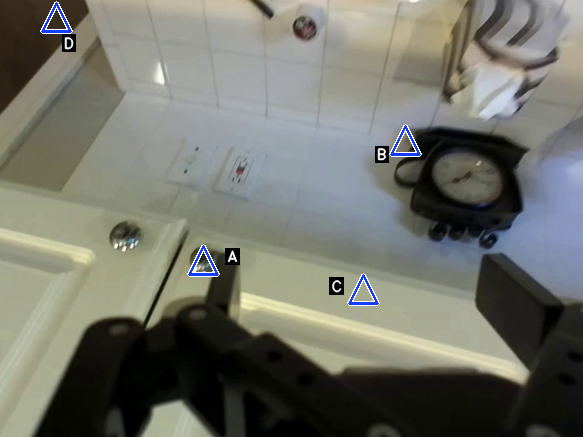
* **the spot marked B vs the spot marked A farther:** The spot marked B
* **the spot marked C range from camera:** 44.9 cm
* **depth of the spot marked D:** 158.0 cm
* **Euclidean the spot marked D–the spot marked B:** 138.4 cm
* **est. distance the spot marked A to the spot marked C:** 16.2 cm
